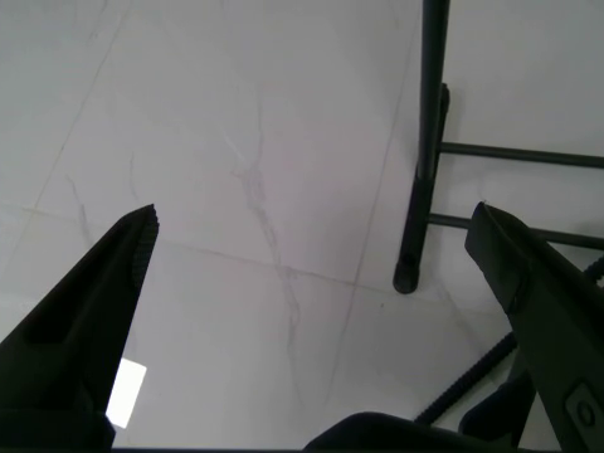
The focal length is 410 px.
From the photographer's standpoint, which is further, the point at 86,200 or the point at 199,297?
the point at 86,200

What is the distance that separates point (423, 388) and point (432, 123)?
1.340 ft

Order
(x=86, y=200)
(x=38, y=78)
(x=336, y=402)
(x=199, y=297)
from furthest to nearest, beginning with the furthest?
(x=38, y=78)
(x=86, y=200)
(x=199, y=297)
(x=336, y=402)

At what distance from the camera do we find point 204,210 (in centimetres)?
84.3

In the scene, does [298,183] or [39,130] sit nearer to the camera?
[298,183]

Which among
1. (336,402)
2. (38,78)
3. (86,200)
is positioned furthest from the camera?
(38,78)

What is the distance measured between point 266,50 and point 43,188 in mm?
629

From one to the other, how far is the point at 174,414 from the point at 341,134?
2.038 feet

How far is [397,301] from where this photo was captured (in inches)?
27.97

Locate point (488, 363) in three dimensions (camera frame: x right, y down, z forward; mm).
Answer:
(287, 212, 648)

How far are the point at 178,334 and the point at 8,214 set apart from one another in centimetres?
56.2

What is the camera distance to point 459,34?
858mm

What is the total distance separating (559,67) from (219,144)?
0.680 meters

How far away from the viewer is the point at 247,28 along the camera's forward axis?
989 mm

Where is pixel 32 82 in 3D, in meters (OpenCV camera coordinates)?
(-0.754, -0.402, 1.092)

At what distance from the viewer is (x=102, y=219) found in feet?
2.897

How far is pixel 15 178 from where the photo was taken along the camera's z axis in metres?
0.983

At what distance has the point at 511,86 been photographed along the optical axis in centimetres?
79.5

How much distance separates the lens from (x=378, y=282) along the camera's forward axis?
0.727 m

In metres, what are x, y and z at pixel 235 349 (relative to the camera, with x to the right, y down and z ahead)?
(-0.123, 0.224, 0.737)

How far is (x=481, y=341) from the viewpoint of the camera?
665mm

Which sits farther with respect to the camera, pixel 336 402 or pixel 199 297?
pixel 199 297

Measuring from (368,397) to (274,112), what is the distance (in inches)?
23.34
